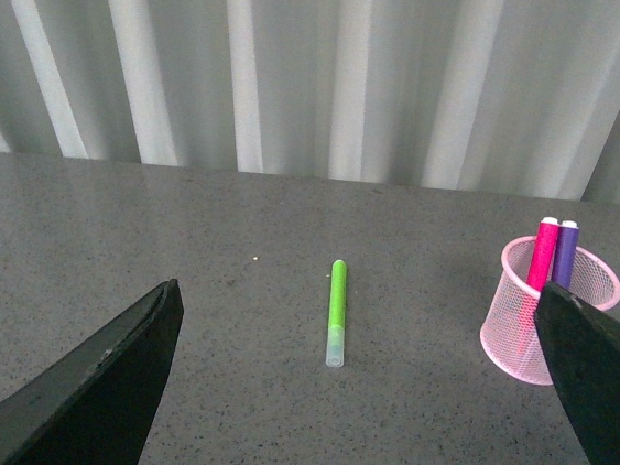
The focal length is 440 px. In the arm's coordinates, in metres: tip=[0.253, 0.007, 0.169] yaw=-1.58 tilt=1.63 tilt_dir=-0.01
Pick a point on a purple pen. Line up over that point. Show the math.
Purple pen: at (568, 236)
Where the gripper would land: below the picture
Offset right in the picture ≈ 0.199 m
Offset up in the picture ≈ 0.222 m
Picture right, in the arm's axes = (cos(yaw), sin(yaw)) = (cos(-1.58), sin(-1.58)) = (-0.009, -1.000)
Picture up, in the arm's axes = (-sin(yaw), cos(yaw)) = (1.000, -0.009)
Move = offset right × picture right + offset up × picture up = 0.199 × (-0.009, -1.000) + 0.222 × (1.000, -0.009) = (0.220, -0.201) m
Target = tip + move = (0.253, 0.007) + (0.220, -0.201) = (0.473, -0.194) m
Length of the move = √(0.220² + (-0.201)²) = 0.298 m
Lined up to begin with (within 0.02 m)? 0.298 ≥ 0.02, so no
